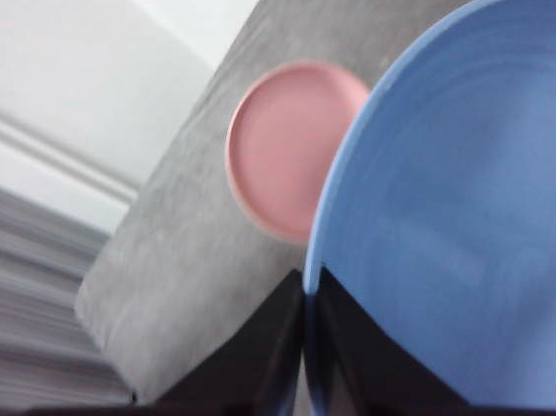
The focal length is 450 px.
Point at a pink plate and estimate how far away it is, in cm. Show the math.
Pixel: (291, 121)
Endpoints: (253, 218), (319, 62)
Apparent size = √((319 - 253)² + (218 - 62)²) = 169 px
Physical size ≈ 18.3 cm
Distance from the camera = focal length · physical size / apparent size = 450 · 18.3 / 169 = 48.7 cm
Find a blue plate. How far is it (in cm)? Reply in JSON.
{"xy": [465, 223], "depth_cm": 17.1}
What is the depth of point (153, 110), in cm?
158.8
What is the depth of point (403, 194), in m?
0.160
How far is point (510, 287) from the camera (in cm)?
17.6
